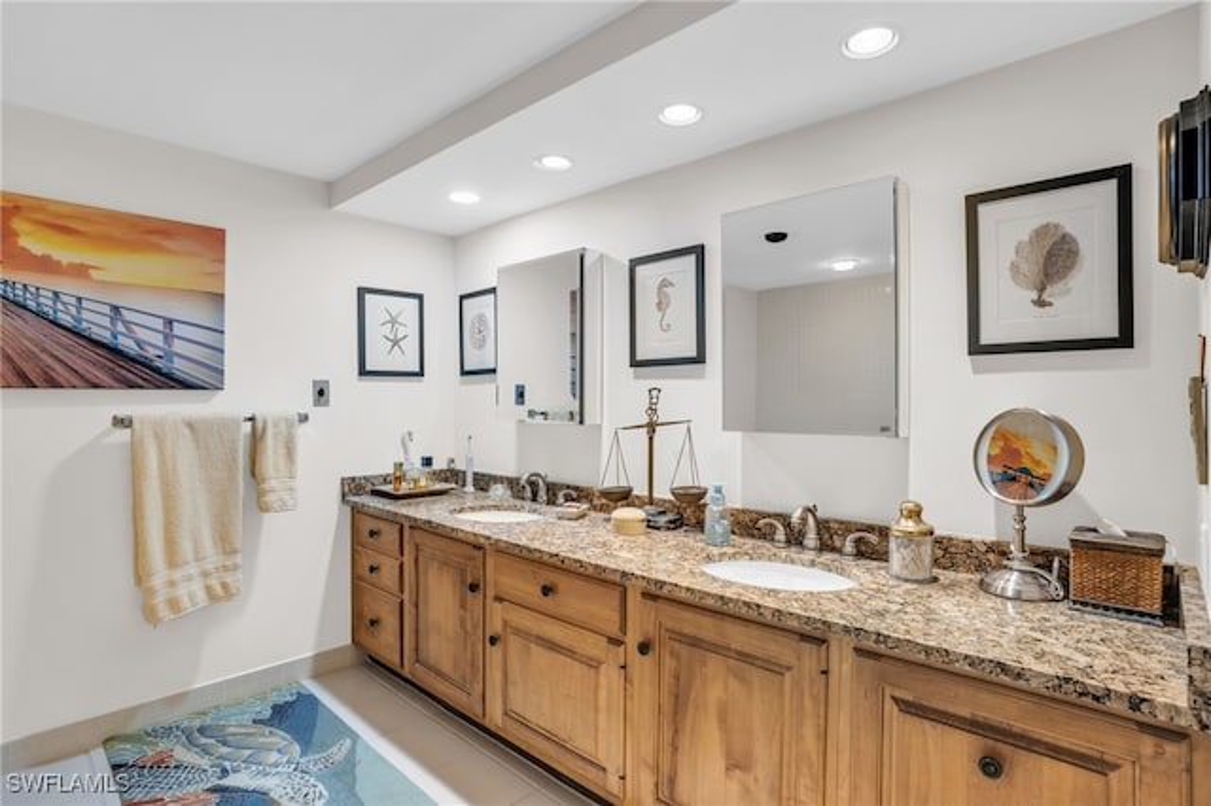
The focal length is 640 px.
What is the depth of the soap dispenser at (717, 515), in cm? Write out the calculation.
Endpoints: (717, 484), (717, 546)
True span ≈ 20.9 cm
Apparent span = 546 - 484 = 62 px
Depth = focal length · true span / apparent span = 640 · 20.9 / 62 = 215.7 cm
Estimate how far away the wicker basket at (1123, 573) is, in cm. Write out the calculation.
Endpoints: (1068, 573), (1163, 573)
True span ≈ 21.0 cm
Apparent span = 1163 - 1068 = 95 px
Depth = focal length · true span / apparent span = 640 · 21.0 / 95 = 141.5 cm
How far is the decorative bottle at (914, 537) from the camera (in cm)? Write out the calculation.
Endpoints: (910, 500), (911, 582)
True span ≈ 21.9 cm
Apparent span = √((911 - 910)² + (582 - 500)²) = 82 px
Depth = focal length · true span / apparent span = 640 · 21.9 / 82 = 170.9 cm
